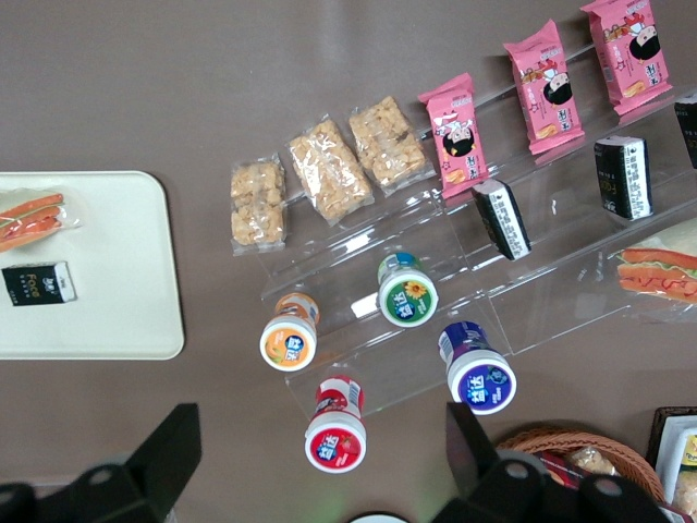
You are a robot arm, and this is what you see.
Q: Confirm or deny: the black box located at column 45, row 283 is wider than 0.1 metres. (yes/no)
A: no
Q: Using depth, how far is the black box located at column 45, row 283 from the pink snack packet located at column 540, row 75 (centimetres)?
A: My estimate is 65.0 centimetres.
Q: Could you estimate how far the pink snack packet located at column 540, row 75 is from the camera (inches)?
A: Depth: 17.0 inches.
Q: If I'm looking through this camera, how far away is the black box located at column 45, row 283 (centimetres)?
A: I'd say 54.6 centimetres.
